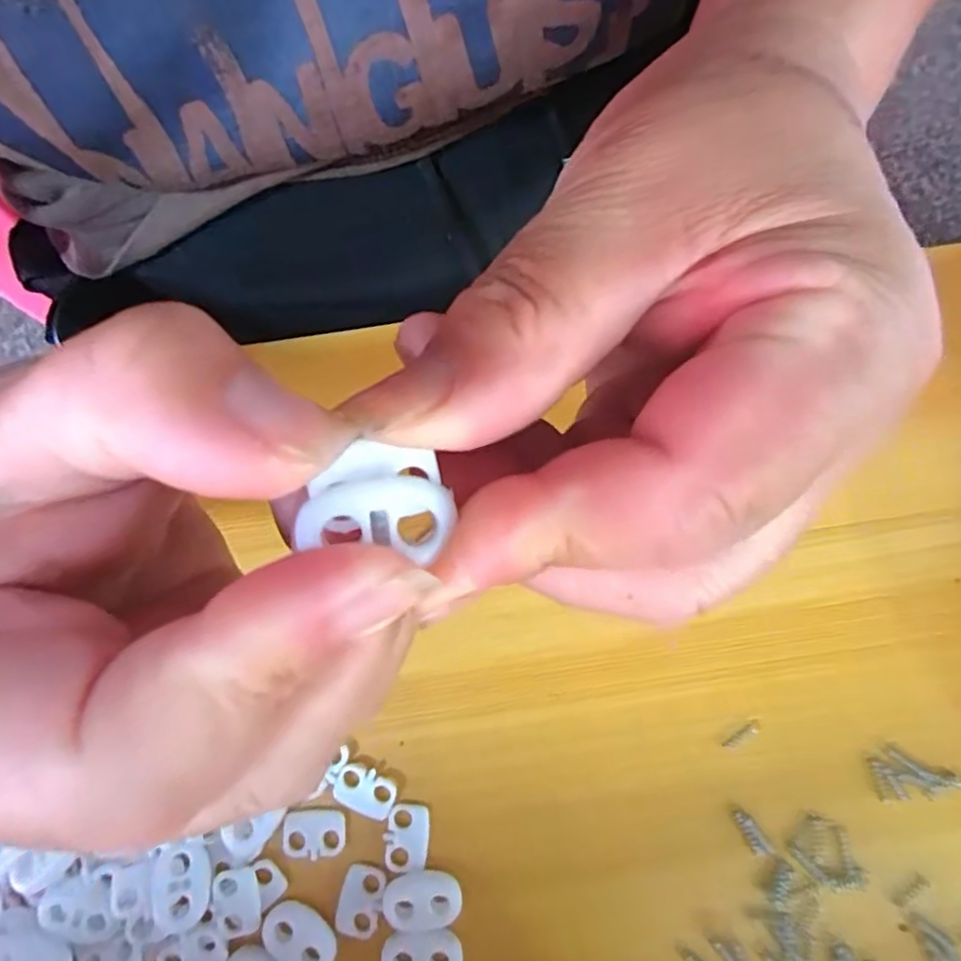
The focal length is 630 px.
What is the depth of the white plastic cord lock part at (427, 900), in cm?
18.0
